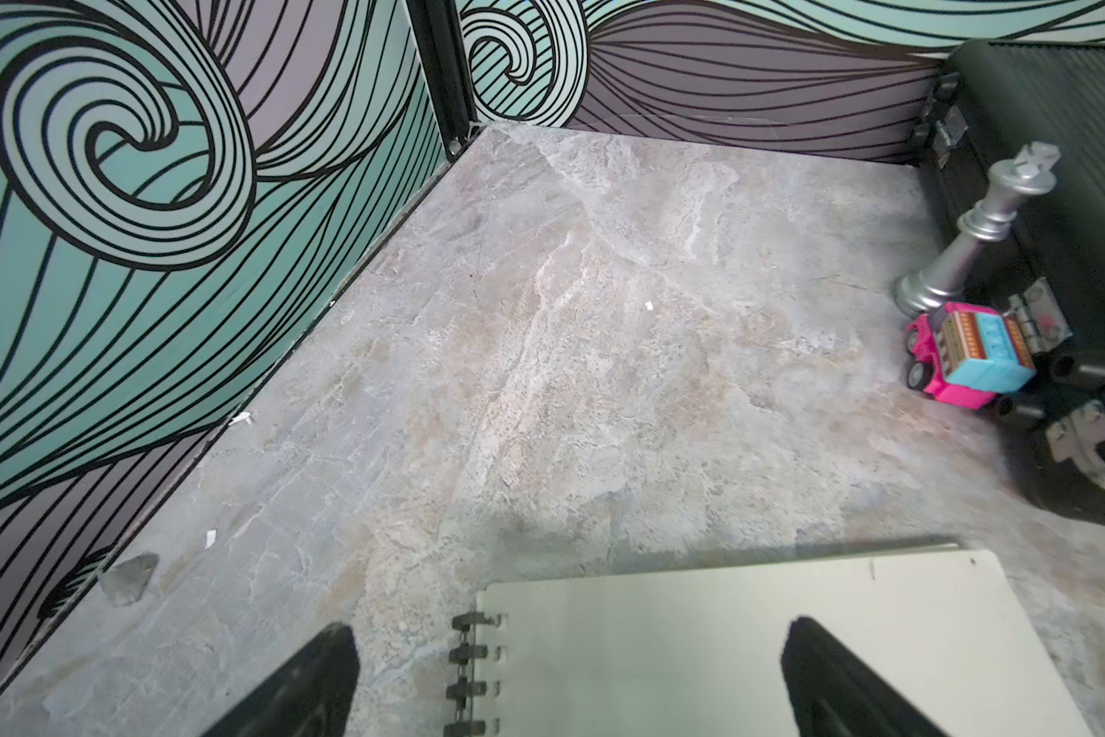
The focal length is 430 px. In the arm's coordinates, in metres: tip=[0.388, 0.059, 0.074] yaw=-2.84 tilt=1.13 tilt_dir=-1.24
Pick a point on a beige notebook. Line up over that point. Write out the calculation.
Beige notebook: pixel (629, 668)
Going straight down, the gripper lands at: (581, 671)
Error right in the image ≈ 0.017 m
Error up in the image ≈ 0.001 m
Image right, in the arm's axes = (cos(yaw), sin(yaw)) = (cos(-2.84), sin(-2.84)) = (-0.955, -0.297)
Image up, in the arm's axes = (-sin(yaw), cos(yaw)) = (0.297, -0.955)
Move = error right * image right + error up * image up = 0.017 * (-0.955, -0.297) + 0.001 * (0.297, -0.955) = (-0.016, -0.006) m
Goal = tip + move = (0.388, 0.059) + (-0.016, -0.006) = (0.372, 0.053) m
Length of the move = sqrt((-0.016)^2 + (-0.006)^2) = 0.017 m
Lined up before moving (within 0.02 m)? 0.017 < 0.02, so yes
